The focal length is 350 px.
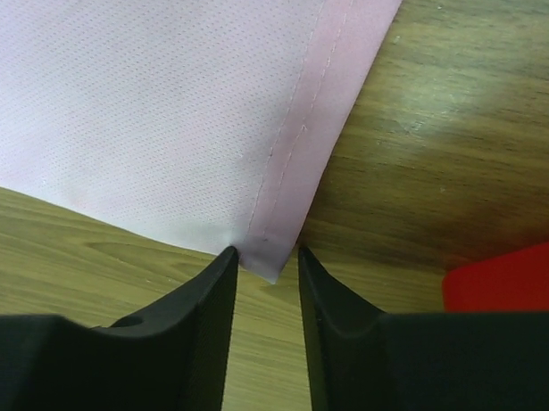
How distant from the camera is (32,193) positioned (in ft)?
0.516

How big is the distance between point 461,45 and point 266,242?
97 mm

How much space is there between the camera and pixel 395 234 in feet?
0.441

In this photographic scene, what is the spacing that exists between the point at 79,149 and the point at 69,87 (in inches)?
0.99

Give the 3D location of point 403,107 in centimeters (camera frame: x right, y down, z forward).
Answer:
(3.8, -2.9, 10.3)

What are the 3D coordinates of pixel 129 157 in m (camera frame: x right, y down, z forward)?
(-0.056, -0.019, 0.137)

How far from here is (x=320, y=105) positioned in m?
0.109

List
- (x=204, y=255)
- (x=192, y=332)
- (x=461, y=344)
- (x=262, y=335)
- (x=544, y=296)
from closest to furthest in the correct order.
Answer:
(x=461, y=344) → (x=192, y=332) → (x=544, y=296) → (x=204, y=255) → (x=262, y=335)

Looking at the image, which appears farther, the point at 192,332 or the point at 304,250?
the point at 304,250

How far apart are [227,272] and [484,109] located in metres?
0.093

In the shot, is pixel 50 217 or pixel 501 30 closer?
pixel 501 30

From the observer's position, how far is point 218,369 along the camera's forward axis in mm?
96

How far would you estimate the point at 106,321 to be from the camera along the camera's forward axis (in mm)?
224

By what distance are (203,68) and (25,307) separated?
0.219m

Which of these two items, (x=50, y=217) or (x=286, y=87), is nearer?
(x=286, y=87)

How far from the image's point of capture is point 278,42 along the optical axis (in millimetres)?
100

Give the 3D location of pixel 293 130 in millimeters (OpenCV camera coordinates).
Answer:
(6, -25, 116)

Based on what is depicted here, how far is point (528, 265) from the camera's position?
0.377 ft

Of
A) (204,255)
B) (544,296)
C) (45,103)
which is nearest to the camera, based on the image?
(544,296)

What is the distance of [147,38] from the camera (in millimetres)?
107

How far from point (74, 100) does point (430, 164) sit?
125mm

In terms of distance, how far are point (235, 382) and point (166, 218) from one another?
0.154 m

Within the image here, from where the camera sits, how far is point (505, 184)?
0.113 m
